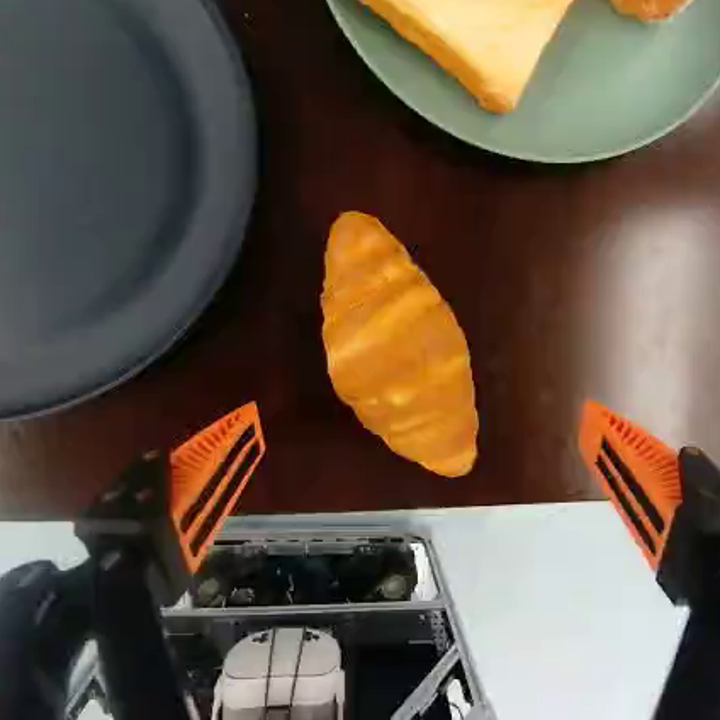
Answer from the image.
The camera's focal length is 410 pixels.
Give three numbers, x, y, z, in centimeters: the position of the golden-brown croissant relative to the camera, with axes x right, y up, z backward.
-1.0, -0.8, -18.0
